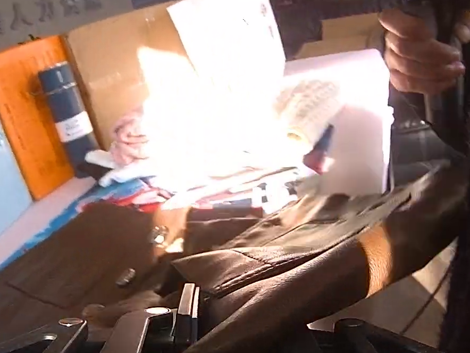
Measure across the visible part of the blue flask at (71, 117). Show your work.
Actual size ≈ 6.2 cm
Opposite edges: (55, 124), (87, 112)
Size in the image = √((87 − 55)² + (124 − 112)²) = 34 px
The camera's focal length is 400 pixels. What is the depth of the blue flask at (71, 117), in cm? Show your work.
Depth = focal length × actual size / size in the image = 400 × 6.2 / 34 = 72.9 cm
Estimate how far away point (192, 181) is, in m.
0.54
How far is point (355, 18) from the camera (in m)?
1.68
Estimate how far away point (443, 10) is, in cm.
22.1
